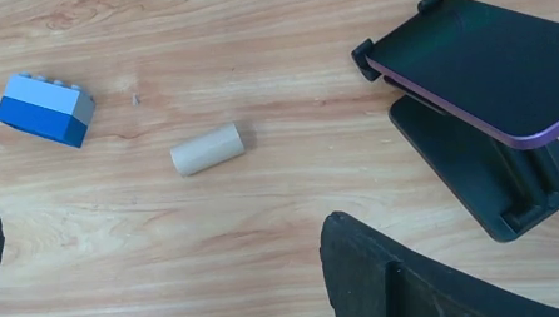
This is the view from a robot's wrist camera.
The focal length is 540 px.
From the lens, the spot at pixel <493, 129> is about 27 cm away.
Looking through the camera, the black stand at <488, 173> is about 38 cm away.
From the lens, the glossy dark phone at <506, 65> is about 30 cm away.
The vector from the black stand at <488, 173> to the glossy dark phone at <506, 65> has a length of 10 cm.
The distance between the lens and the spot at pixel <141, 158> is 40 cm.
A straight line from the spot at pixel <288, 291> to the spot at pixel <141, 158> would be 15 cm long.
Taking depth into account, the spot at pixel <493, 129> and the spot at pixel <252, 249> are 18 cm apart.
